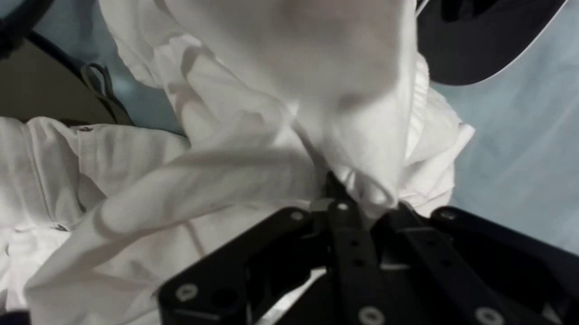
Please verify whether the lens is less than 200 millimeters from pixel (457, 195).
No
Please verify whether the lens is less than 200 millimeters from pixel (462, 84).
No
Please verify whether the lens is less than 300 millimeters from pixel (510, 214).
No
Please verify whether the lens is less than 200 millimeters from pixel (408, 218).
Yes
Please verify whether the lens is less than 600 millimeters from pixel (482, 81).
Yes
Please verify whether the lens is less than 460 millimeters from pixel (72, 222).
Yes
